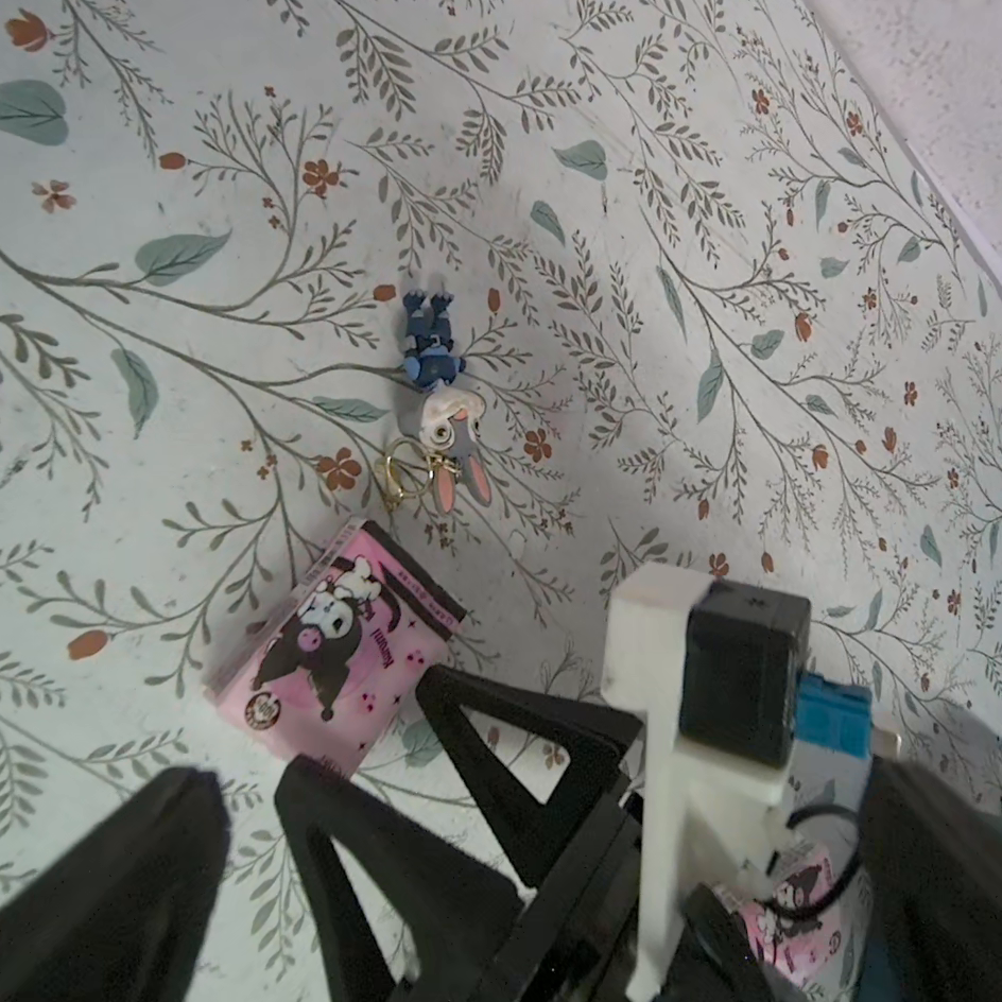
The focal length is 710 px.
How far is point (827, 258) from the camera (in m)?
0.456
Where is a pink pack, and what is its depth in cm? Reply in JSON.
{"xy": [310, 686], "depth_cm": 23.7}
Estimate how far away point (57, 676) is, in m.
0.214
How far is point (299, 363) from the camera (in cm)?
26.3
